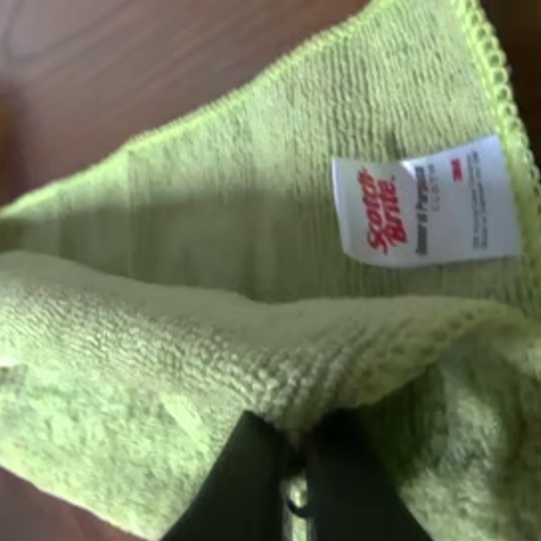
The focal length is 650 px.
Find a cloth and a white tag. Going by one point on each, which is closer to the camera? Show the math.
Cloth: at (102, 404), depth ≈ 20.6 cm
White tag: at (428, 205), depth ≈ 12.2 cm
Compare the depths: 12.2 < 20.6
Answer: white tag
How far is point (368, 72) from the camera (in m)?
0.14
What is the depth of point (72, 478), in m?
0.21
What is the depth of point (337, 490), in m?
0.06
